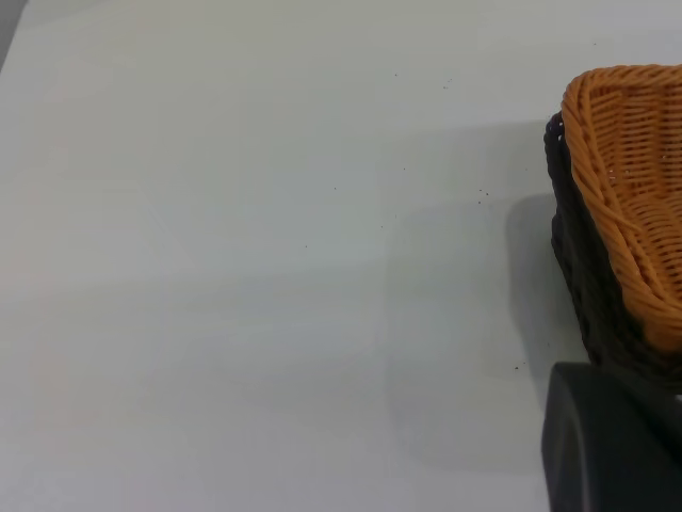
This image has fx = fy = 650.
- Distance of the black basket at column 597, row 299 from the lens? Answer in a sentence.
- The range from the camera to the black basket at column 597, row 299 is 35.3 centimetres.
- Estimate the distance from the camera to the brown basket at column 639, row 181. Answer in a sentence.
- From the look of it, the brown basket at column 639, row 181 is 43.6 centimetres from the camera.
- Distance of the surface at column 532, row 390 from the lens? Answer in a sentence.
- The distance between the lens and the surface at column 532, row 390 is 42.2 centimetres.
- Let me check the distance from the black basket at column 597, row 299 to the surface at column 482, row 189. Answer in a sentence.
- The vector from the black basket at column 597, row 299 to the surface at column 482, row 189 has a length of 18.1 centimetres.
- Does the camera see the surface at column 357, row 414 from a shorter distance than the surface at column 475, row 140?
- yes
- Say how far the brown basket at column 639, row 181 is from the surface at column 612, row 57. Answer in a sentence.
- The estimated distance from the surface at column 612, row 57 to the brown basket at column 639, row 181 is 21.0 centimetres.
